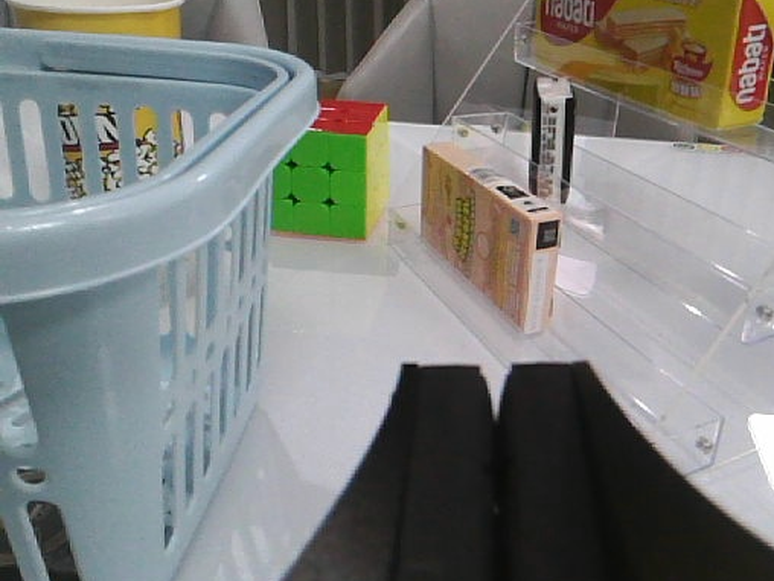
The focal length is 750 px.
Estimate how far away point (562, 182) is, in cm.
49.8
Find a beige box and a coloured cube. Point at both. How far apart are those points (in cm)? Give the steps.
Beige box: at (492, 231), depth ≈ 49.4 cm
Coloured cube: at (332, 174), depth ≈ 58.3 cm
Gap across the image ≈ 13.0 cm
Depth gap = 58.3 − 49.4 = 8.9 cm
Straight-line distance = √(gap across the image² + depth gap²) = √(13.0² + 8.9²) = 15.8 cm
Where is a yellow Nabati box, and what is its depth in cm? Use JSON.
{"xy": [668, 29], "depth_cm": 45.2}
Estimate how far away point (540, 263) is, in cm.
46.4
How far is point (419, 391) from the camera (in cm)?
10.4
